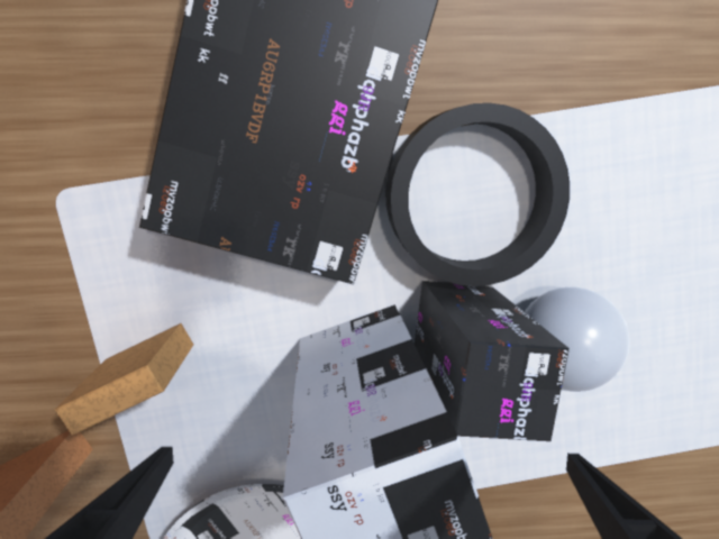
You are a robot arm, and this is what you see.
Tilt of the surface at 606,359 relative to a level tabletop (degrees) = 11
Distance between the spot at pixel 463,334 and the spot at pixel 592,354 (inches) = 3
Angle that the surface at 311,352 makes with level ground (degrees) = 90
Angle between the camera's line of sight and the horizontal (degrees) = 77
